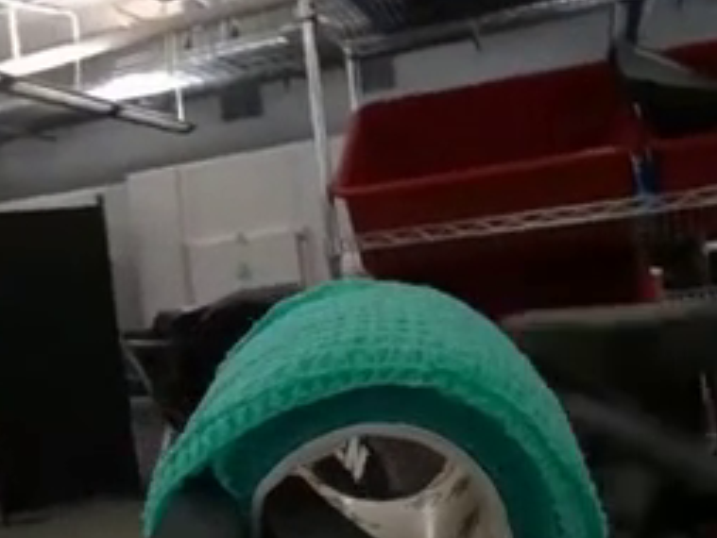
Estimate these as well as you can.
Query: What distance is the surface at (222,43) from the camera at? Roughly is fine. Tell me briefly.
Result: 5.3 m or so.
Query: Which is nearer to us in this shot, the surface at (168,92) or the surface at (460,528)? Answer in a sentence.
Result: It's the surface at (460,528).
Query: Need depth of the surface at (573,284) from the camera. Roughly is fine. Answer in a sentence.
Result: The camera is 2.0 m from the surface at (573,284).
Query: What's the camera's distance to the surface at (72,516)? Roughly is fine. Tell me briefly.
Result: About 4.6 m from the camera.
